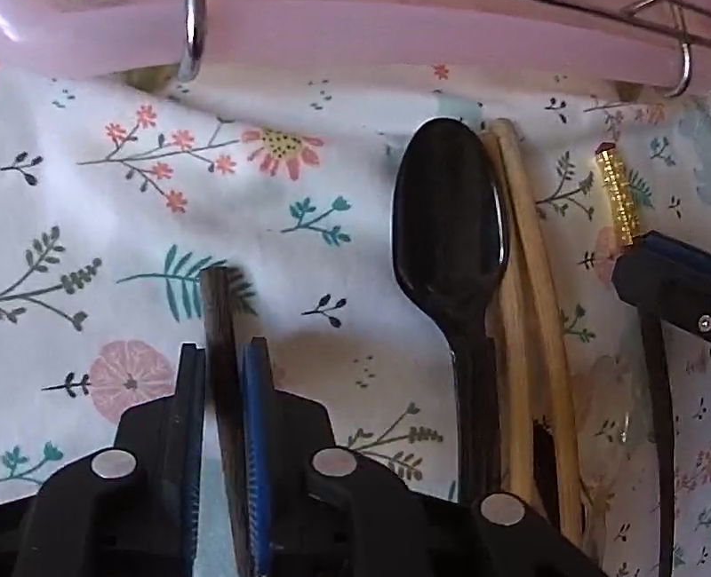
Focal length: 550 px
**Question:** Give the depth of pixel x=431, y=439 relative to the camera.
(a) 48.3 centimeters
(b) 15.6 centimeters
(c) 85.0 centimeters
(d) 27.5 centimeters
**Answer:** b

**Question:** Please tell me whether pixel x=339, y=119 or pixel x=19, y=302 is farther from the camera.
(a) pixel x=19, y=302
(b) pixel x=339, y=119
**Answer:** b

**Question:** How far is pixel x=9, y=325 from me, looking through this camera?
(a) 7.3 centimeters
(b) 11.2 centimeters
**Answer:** b

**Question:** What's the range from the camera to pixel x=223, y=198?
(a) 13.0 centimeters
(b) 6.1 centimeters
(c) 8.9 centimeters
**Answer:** a

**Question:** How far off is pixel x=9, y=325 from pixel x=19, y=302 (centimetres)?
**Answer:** 0.6 centimeters

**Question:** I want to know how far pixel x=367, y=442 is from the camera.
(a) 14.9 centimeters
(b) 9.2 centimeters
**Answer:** a

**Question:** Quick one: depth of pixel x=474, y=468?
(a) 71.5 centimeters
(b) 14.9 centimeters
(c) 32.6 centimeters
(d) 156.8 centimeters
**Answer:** b

